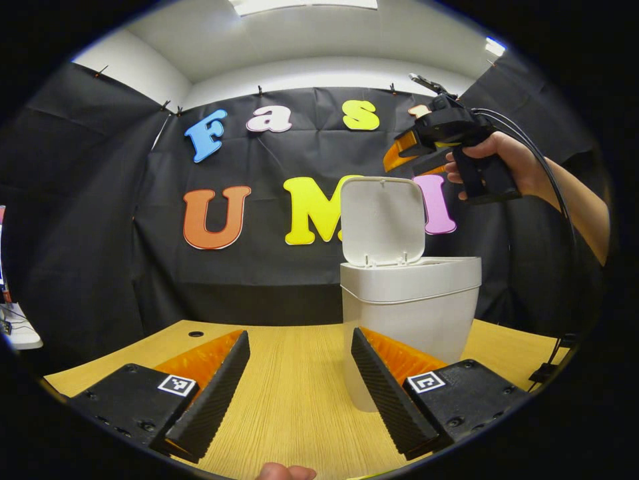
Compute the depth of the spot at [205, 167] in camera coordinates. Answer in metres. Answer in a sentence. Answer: Measured from the camera, the spot at [205, 167] is 0.789 metres away.
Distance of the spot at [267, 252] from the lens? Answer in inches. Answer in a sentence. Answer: Looking through the camera, the spot at [267, 252] is about 29.3 inches away.
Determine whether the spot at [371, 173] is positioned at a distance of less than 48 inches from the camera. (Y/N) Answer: Y
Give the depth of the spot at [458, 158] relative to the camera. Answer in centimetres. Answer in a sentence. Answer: The z-distance from the camera to the spot at [458, 158] is 20.4 centimetres.
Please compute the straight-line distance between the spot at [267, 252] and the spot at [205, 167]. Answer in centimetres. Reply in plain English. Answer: Straight-line distance, the spot at [267, 252] to the spot at [205, 167]: 52.3 centimetres.
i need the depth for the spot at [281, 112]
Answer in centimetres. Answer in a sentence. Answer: The distance from the camera to the spot at [281, 112] is 85.0 centimetres.
